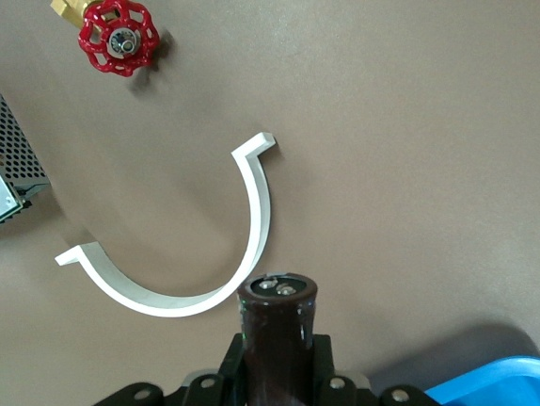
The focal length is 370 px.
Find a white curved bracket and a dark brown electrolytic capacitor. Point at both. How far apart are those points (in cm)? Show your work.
White curved bracket: pixel (119, 287), depth ≈ 29.0 cm
Dark brown electrolytic capacitor: pixel (277, 301), depth ≈ 12.5 cm
Gap in the image plane ≈ 14.0 cm
Depth gap = 29.0 − 12.5 = 16.5 cm
Straight-line distance = √(gap in the image plane² + depth gap²) = √(14.0² + 16.5²) = 21.6 cm
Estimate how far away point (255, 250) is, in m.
0.257
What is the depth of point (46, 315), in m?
0.332
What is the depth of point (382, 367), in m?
0.285
